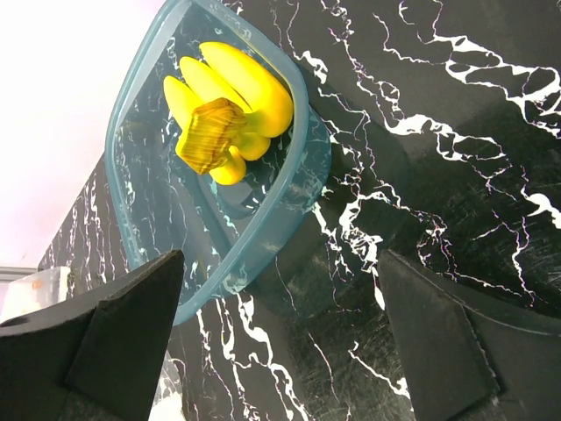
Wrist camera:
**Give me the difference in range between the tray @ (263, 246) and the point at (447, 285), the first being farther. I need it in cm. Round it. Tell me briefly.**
Looks like 16 centimeters.

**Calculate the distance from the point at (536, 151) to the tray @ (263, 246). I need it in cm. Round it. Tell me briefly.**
18 centimeters or so.

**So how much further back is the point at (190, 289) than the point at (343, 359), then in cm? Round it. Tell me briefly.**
Close to 15 centimeters.

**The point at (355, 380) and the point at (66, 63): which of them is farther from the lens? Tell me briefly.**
That would be the point at (66, 63).

